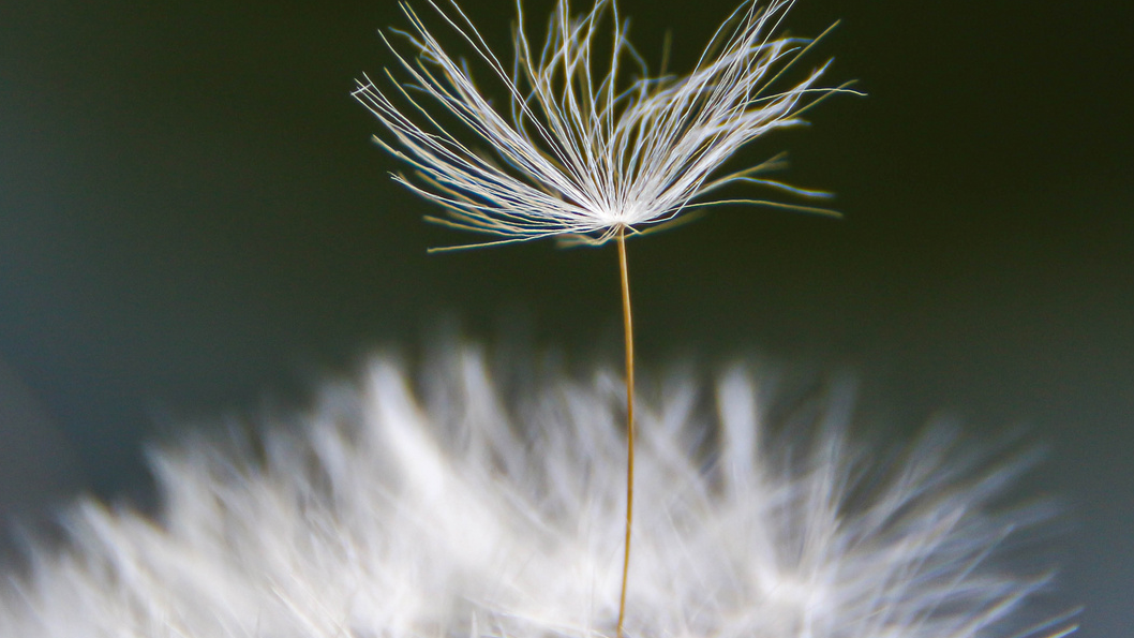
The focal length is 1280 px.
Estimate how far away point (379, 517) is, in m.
0.034
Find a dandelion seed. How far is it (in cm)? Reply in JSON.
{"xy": [590, 133], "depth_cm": 2.8}
